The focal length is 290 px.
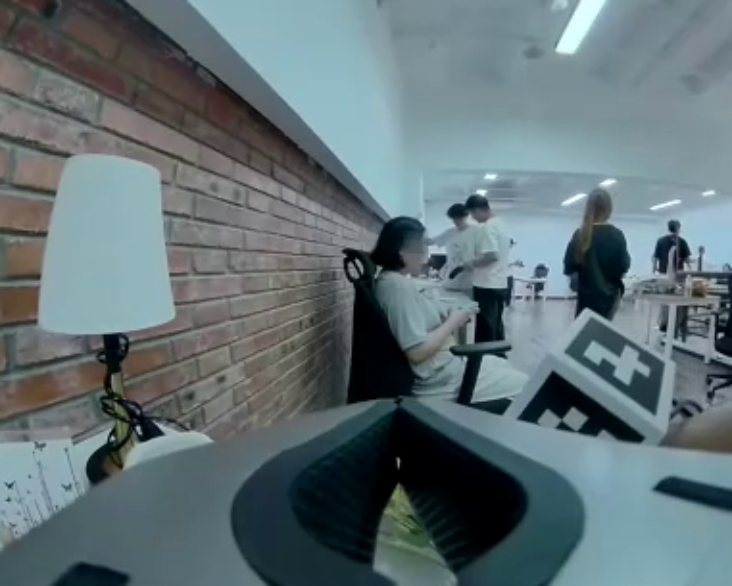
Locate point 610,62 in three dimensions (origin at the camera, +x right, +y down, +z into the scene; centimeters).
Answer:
(244.0, -232.4, 178.7)

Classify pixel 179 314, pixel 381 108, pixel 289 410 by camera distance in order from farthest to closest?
pixel 381 108 → pixel 289 410 → pixel 179 314

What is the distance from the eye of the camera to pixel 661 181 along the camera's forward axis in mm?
2319

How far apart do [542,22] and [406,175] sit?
1.96 metres

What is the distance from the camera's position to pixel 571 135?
2.45 metres

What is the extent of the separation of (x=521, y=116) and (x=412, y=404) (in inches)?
138.71

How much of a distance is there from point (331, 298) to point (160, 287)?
113.0cm

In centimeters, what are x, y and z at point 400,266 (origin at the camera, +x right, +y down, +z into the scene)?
(15.1, -11.8, 125.9)

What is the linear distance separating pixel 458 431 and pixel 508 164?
10.904 ft

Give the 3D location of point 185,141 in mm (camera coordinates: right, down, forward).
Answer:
(-373, -297, 497)

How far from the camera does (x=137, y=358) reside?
0.45m

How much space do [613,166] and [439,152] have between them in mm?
2098

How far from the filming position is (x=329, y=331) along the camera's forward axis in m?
1.41

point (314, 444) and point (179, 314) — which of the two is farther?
point (179, 314)

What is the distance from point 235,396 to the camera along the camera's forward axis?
726 millimetres

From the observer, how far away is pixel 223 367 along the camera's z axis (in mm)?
684

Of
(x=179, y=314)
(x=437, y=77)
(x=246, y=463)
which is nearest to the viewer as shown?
(x=246, y=463)

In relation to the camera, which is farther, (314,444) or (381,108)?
(381,108)

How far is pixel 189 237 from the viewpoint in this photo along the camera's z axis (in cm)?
55.4

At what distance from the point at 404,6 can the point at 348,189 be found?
1667 mm

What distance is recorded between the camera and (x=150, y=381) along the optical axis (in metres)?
0.48

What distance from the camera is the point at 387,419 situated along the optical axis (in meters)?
0.10
